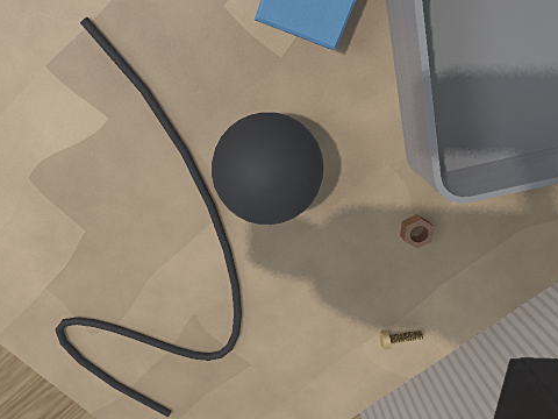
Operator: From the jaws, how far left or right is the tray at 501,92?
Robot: With respect to the gripper tips, the lateral displacement of the tray at 501,92 is 0.14 m right.
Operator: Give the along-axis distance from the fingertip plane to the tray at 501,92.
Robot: The tray at 501,92 lies ahead of the gripper tips, along the gripper axis, by 0.18 m.
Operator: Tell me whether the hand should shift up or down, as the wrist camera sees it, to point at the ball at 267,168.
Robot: From the wrist cam's viewpoint, getting the tool on the ball at 267,168 means going up.
